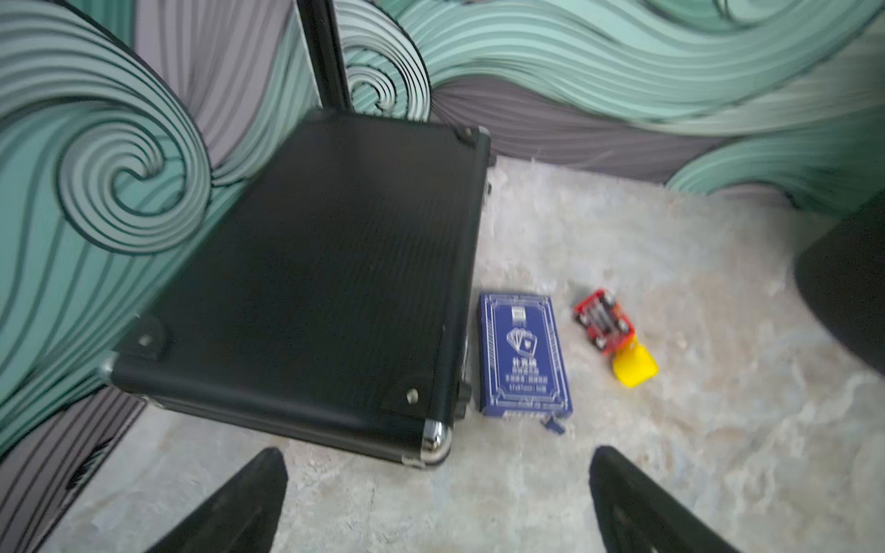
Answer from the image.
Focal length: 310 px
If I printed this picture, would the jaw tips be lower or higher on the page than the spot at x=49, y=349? Lower
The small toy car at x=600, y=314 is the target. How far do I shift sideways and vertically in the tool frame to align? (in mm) 131 mm right and 45 mm down
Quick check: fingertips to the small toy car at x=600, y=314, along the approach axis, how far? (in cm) About 14.8 cm
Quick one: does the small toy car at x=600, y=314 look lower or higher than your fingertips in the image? Higher
